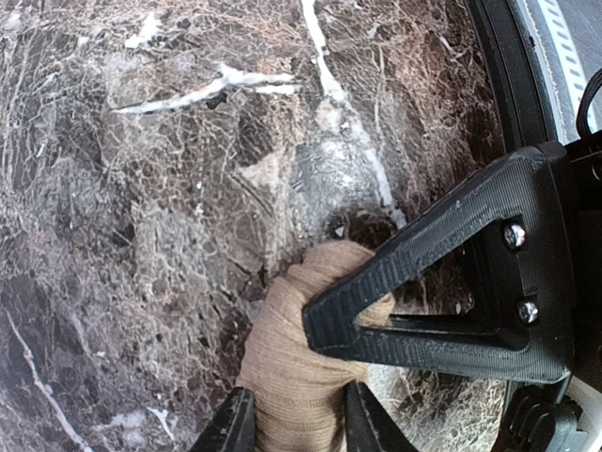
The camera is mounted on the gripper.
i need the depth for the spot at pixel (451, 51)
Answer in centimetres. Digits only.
13.7
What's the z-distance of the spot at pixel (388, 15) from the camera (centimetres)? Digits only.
13.0
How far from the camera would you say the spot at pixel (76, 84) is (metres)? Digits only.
0.103
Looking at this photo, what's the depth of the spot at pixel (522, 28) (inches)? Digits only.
5.9
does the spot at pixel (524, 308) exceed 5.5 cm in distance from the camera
Yep
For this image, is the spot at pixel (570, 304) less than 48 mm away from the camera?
Nope
